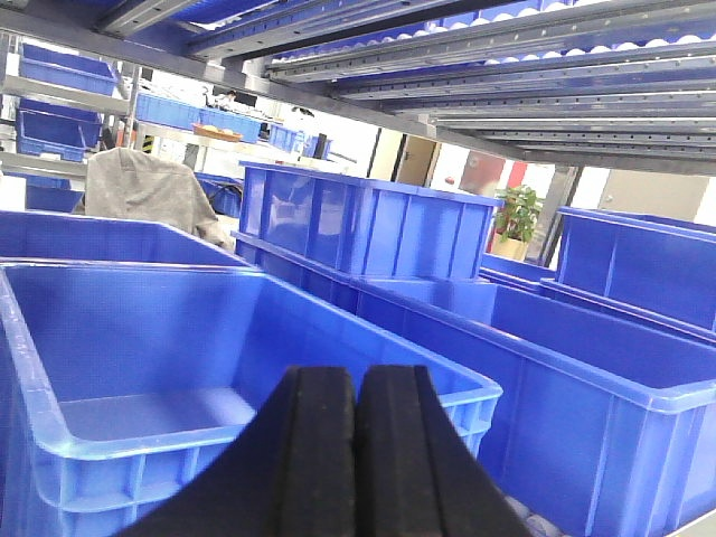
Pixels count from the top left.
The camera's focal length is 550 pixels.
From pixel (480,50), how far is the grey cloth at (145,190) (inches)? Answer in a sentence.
The 3D distance between pixel (480,50) and the grey cloth at (145,190) comes to 62.6 inches.
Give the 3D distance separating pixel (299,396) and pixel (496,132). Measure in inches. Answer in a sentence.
The segment joining pixel (299,396) and pixel (496,132) has a length of 51.8 inches.
